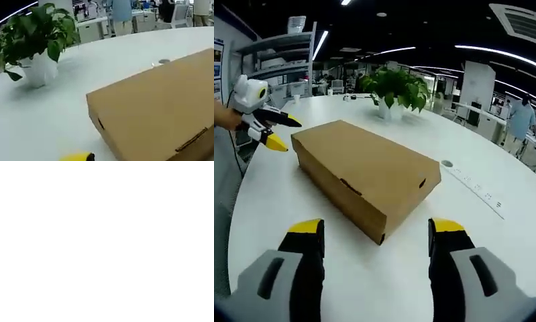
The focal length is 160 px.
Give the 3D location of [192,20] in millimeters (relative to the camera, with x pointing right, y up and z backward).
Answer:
(1739, 1339, -2744)

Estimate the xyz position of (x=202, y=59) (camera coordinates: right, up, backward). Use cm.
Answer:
(17.6, 4.1, -24.6)

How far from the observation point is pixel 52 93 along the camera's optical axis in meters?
0.492

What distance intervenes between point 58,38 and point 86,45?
475 millimetres

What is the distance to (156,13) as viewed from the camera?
2.724m

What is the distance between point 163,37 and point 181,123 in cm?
75.1

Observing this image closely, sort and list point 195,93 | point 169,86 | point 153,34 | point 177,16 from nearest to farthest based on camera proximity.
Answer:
1. point 195,93
2. point 169,86
3. point 153,34
4. point 177,16

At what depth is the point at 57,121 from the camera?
35.0 centimetres

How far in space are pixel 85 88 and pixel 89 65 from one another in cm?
18.9

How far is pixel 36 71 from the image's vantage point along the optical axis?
1.757 ft

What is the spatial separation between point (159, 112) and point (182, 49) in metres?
0.517

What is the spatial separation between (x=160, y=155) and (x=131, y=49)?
2.076 ft

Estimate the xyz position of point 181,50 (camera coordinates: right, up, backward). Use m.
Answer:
(0.295, 0.123, -0.561)

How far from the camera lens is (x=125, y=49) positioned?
0.720m

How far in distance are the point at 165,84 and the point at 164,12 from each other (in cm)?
266.5

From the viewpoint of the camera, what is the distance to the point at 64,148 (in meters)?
0.268

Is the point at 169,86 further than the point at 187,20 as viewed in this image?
No

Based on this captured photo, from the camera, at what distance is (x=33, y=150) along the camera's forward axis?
0.281 metres

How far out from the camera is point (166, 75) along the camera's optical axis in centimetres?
22.4

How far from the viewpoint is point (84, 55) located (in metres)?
0.794

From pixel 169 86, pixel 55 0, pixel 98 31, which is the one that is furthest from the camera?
pixel 55 0

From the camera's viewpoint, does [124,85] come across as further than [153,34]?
No

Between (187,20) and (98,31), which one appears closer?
(187,20)
